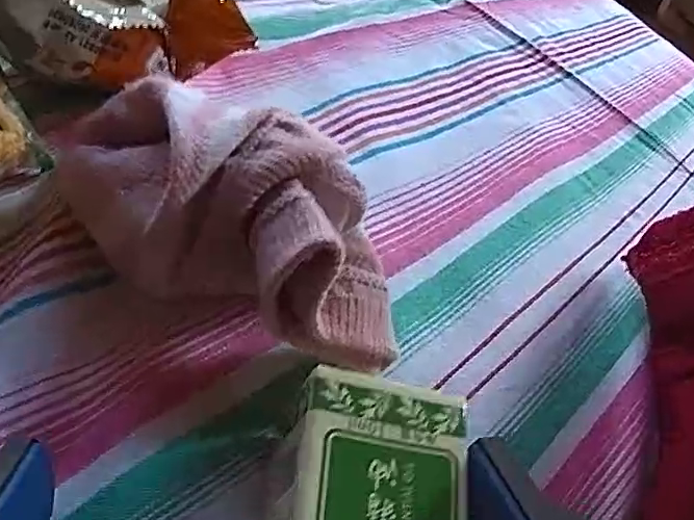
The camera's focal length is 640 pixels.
[request] From this view, does the crumpled pink sock appear wider than 0.92 inches? Return a boolean.
[reply] True
[request] Should the crumpled pink sock be slid right or left to be centred horizontally, assuming the camera doesn't move?
[reply] Right.
